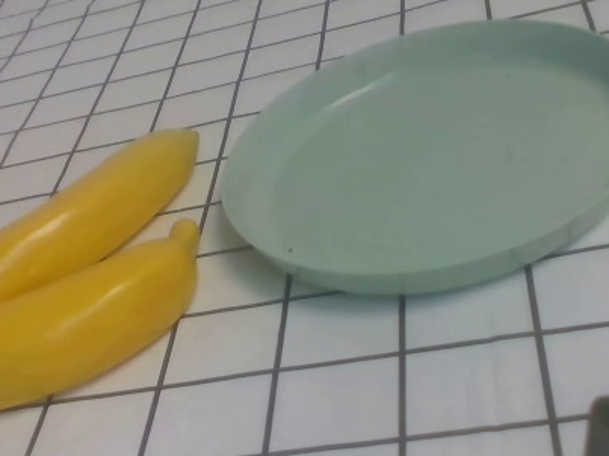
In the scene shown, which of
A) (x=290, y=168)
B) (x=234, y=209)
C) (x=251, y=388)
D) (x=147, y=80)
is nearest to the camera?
(x=251, y=388)

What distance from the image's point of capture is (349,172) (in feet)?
1.388

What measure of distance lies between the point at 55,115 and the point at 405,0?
0.730 ft

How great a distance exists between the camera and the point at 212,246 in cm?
41.7

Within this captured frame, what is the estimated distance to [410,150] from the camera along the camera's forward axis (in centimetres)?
42.2

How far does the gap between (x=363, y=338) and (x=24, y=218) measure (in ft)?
0.566

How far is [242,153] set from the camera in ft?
1.434

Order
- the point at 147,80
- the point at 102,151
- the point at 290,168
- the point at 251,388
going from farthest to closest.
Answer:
the point at 147,80, the point at 102,151, the point at 290,168, the point at 251,388

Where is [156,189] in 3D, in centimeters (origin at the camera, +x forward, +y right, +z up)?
(43.9, -7.0, 1.8)

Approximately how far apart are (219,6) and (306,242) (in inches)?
11.15

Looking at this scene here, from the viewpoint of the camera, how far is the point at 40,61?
2.117 feet

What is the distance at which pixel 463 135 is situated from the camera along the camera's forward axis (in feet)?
1.373

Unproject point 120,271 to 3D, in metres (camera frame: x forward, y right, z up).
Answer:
(0.365, -0.074, -0.017)

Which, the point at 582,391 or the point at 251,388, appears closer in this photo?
the point at 582,391

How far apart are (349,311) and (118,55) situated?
1.074ft

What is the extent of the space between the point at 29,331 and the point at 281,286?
0.334ft

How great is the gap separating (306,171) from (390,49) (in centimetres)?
8.5

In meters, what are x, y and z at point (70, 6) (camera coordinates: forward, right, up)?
(0.710, -0.176, 0.166)

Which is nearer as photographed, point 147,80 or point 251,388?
point 251,388

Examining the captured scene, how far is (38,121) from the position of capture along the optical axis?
57.2 centimetres

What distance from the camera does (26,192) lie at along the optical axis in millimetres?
507

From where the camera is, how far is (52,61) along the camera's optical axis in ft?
2.096

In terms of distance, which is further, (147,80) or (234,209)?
(147,80)
